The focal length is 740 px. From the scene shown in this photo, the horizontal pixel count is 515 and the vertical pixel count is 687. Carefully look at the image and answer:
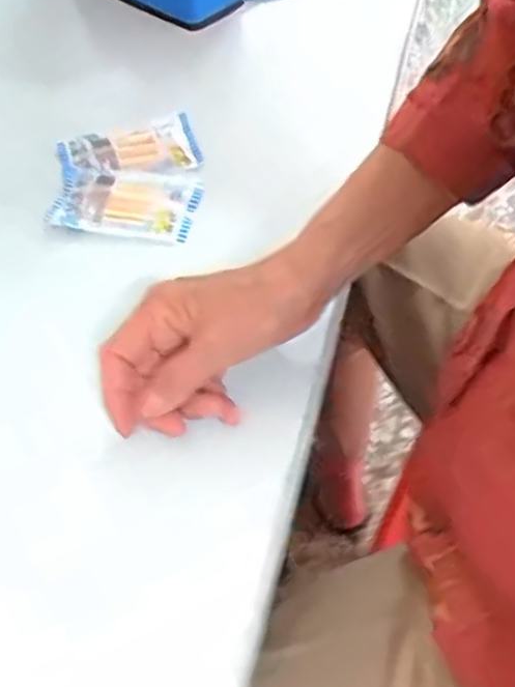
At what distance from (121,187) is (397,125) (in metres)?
0.23

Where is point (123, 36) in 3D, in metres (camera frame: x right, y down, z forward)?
(-0.186, -0.427, 1.004)

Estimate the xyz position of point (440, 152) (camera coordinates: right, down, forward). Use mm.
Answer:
(101, -105, 396)

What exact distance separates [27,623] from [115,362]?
1.240 ft

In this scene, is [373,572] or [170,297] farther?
[373,572]

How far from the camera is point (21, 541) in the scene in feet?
2.22

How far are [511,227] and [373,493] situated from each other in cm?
59.0

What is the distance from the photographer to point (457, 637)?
0.41 metres

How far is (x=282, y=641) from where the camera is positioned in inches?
18.24

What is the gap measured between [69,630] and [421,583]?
1.208 ft

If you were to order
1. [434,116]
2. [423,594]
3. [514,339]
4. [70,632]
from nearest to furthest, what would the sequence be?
[514,339] → [434,116] → [423,594] → [70,632]

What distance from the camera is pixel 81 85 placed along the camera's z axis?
1.03 metres

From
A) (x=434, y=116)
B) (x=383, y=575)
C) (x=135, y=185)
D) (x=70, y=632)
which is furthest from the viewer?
(x=70, y=632)

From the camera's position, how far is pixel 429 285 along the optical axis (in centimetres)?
60.7

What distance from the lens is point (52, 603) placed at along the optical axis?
67.4 centimetres

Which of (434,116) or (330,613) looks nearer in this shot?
(434,116)

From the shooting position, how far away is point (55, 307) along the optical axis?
1.02m

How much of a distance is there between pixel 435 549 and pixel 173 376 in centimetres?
19.0

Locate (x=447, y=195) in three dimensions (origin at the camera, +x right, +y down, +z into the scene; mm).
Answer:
(109, -86, 416)

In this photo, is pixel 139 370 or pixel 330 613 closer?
pixel 139 370

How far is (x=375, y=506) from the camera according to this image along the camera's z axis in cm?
107.2

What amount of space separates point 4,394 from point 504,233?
1.617 ft

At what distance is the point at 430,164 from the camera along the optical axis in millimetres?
399
